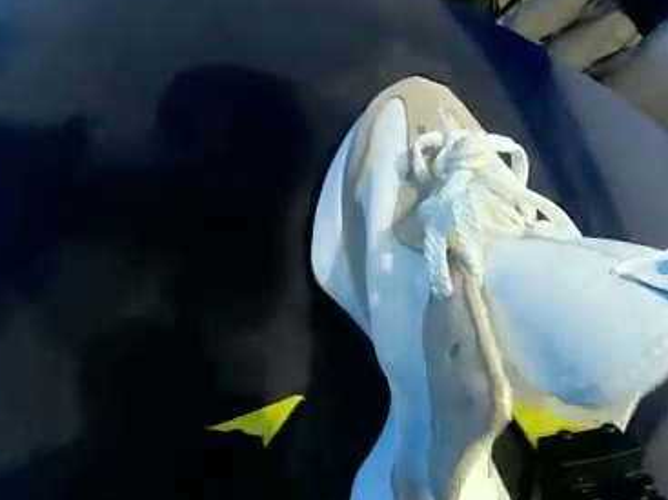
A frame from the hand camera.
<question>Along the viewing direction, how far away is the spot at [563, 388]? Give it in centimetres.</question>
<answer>around 6.5 centimetres</answer>
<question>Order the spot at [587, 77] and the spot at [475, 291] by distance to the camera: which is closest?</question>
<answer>the spot at [475, 291]</answer>
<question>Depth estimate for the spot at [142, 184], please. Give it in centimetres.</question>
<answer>around 18.3 centimetres</answer>
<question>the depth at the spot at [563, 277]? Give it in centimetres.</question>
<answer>around 7.8 centimetres</answer>
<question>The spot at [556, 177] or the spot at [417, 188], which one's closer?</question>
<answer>the spot at [417, 188]</answer>
